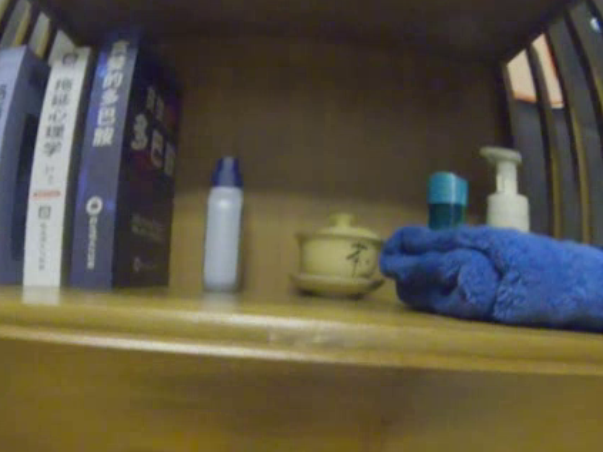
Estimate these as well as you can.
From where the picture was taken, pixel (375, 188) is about 51.3 cm away.
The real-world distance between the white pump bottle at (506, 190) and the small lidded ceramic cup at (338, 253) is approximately 19.6 cm.
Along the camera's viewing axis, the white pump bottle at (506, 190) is 44.1 cm out.
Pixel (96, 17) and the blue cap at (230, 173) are 30.5 cm apart.
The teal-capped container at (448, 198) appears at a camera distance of 42.6 cm.
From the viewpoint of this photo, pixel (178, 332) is 13.6 cm away.
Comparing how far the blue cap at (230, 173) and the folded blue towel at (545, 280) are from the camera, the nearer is the folded blue towel.
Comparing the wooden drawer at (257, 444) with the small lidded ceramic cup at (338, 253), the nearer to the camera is the wooden drawer.
